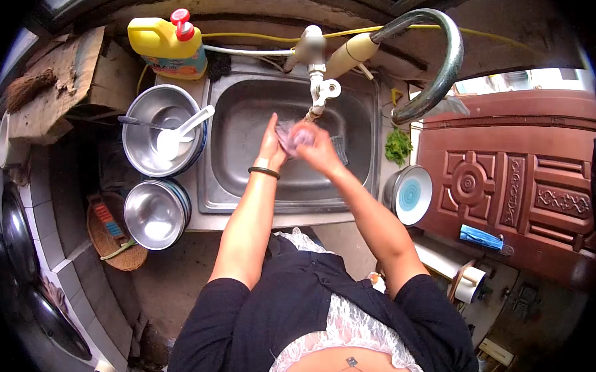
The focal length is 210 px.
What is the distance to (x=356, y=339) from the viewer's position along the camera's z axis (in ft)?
0.59

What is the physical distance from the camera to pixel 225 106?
621mm

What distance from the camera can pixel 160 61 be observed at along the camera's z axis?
291mm

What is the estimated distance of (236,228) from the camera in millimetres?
356

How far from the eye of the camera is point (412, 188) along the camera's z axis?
0.58 meters

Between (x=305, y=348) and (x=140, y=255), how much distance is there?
106.0cm

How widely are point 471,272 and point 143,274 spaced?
2304mm

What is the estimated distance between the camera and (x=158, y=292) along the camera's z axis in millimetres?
1140

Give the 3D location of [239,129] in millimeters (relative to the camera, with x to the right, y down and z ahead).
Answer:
(-190, -184, 630)

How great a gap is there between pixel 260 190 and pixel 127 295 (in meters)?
1.58

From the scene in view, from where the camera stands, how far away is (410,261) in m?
0.31

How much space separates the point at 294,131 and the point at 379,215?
0.23 meters

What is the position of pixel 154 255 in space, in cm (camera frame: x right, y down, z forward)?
(-93.5, 45.9, 103.7)

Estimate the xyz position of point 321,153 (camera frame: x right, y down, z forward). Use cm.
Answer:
(4.4, -6.1, 37.8)

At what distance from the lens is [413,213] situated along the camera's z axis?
0.58 metres

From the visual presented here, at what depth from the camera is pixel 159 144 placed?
0.36 metres
